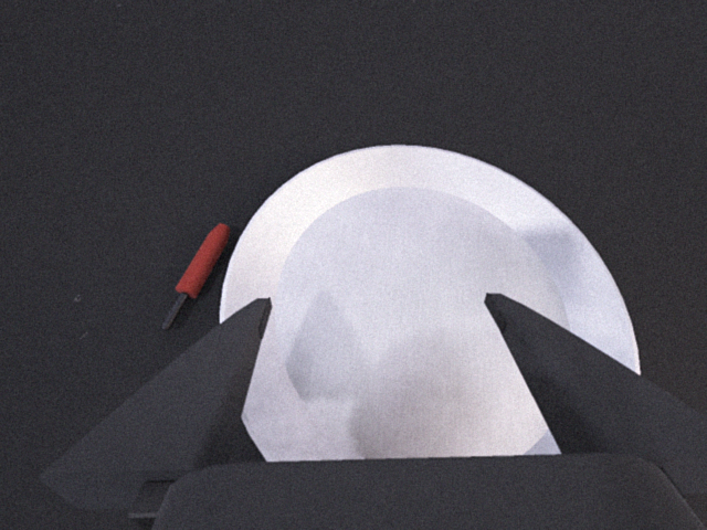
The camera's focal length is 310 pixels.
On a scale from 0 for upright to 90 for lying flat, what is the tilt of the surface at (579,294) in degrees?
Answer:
57
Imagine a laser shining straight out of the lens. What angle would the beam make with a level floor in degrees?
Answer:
62
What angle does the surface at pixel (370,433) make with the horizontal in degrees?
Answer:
0
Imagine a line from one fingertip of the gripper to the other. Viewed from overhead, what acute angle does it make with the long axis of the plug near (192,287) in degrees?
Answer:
73
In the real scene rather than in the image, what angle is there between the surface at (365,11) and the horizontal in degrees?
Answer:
0
